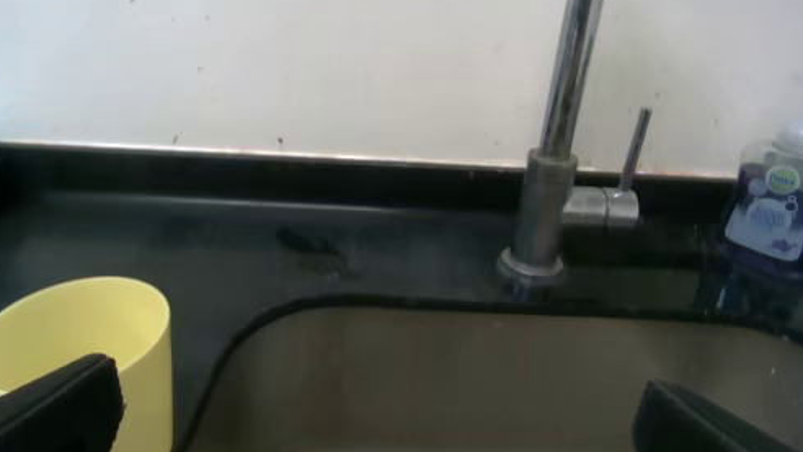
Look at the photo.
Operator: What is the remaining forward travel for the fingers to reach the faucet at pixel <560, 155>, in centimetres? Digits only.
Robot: 29.9
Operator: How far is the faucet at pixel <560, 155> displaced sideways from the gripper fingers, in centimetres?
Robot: 12.9 right
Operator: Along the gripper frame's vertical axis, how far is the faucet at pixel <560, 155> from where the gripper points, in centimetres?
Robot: 7.6 down
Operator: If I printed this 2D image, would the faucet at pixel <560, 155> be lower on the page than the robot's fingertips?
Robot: no
